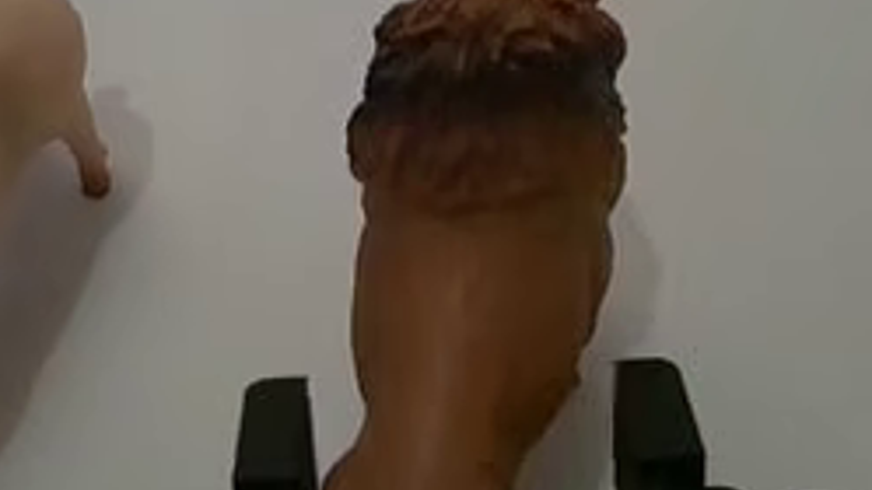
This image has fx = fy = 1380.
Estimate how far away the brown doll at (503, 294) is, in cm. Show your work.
True size ≈ 3.0 cm
Edges: (356, 285), (600, 301)
Apparent size = √((600 - 356)² + (301 - 285)²) = 245 px
Distance = focal length × true size / apparent size = 1380 × 3.0 / 245 = 16.9 cm
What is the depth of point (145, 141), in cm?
23.0
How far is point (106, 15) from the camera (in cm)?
24.6
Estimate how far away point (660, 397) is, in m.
0.161
